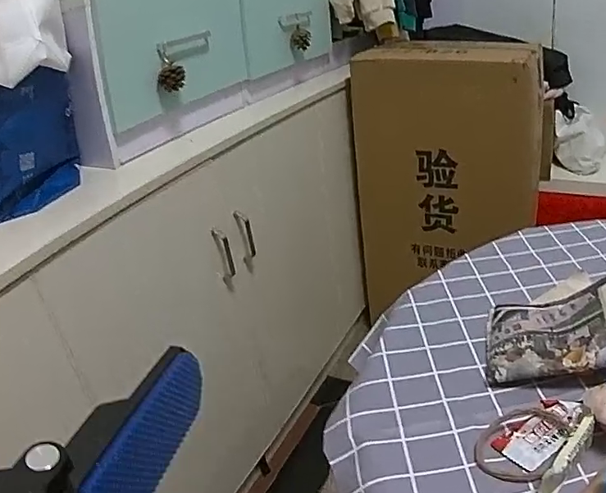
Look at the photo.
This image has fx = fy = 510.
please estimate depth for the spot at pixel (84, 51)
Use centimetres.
It's roughly 71.8 centimetres from the lens.

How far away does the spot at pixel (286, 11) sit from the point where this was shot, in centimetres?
Close to 109.7 centimetres.

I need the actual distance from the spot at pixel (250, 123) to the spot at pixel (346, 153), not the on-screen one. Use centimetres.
~40.1 centimetres

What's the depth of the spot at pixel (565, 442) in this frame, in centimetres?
30.9 centimetres from the camera.

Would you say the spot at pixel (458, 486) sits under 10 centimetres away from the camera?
No.

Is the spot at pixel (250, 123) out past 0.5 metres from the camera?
Yes.

